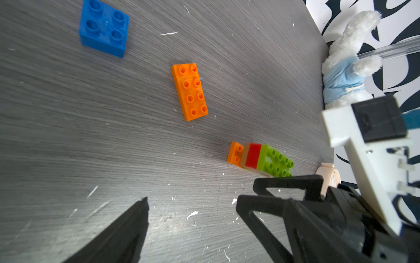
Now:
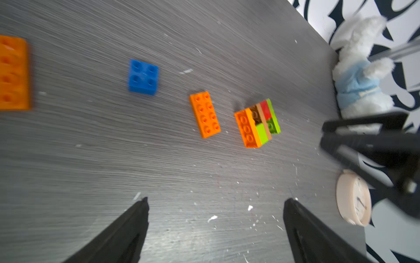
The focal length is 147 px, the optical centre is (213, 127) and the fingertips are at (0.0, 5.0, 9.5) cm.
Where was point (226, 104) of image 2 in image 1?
[216, 83]
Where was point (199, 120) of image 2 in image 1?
[183, 98]
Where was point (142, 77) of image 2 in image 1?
[101, 24]
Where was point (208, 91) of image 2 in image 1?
[196, 63]
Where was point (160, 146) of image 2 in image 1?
[129, 128]
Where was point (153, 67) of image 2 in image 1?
[120, 14]
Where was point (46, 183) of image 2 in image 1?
out of view
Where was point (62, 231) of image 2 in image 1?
out of view
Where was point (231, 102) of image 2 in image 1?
[222, 81]
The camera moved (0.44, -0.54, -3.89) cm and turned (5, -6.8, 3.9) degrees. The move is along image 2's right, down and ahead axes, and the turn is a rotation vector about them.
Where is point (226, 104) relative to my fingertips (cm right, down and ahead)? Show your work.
In image 1: (216, 83)
Lens distortion: small
Without the rotation = (216, 83) rotated by (-5, 6.8, -3.9) degrees = (231, 96)
Shift in y = 96 - 104 = -8 px, too small to triangulate
Depth ≈ 26.5 cm
Right of the camera ≈ 2.3 cm
Down from the camera ≈ -3.8 cm
Offset = (right, down, depth) - fingertips = (2.3, -3.8, 26.5) - (0.0, 5.0, 9.5) = (2.3, -8.8, 17.0) cm
Between the fingers? no
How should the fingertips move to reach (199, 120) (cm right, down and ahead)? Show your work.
In image 1: (183, 98)
Lens distortion: small
Without the rotation = (183, 98) rotated by (-5, 6.8, -3.9) degrees = (200, 113)
Shift in y = 113 - 120 = -7 px, too small to triangulate
Depth ≈ 22.2 cm
Right of the camera ≈ -2.1 cm
Down from the camera ≈ -0.9 cm
Offset = (right, down, depth) - fingertips = (-2.1, -0.9, 22.2) - (0.0, 5.0, 9.5) = (-2.1, -5.9, 12.7) cm
Between the fingers? no
